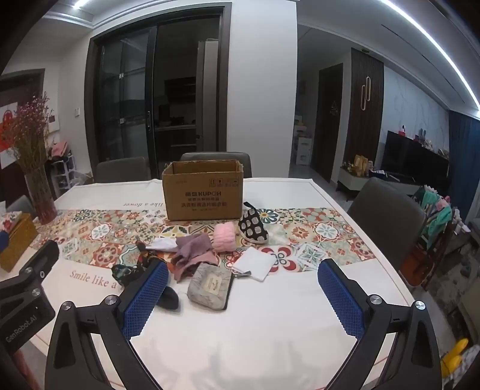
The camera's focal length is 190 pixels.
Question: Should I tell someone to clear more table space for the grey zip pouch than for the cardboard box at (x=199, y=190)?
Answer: No.

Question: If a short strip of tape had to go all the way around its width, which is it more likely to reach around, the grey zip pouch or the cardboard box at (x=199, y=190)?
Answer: The grey zip pouch.

